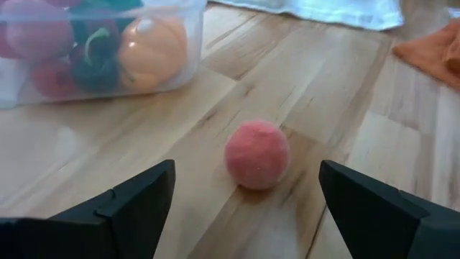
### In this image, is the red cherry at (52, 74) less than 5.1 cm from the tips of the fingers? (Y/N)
N

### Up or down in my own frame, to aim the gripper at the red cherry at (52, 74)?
up

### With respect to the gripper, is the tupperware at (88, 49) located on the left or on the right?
left

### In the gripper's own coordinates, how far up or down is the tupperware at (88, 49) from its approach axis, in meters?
0.055 m up

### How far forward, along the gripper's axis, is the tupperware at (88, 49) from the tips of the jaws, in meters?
0.040 m

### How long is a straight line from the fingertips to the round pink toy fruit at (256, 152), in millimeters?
11 mm

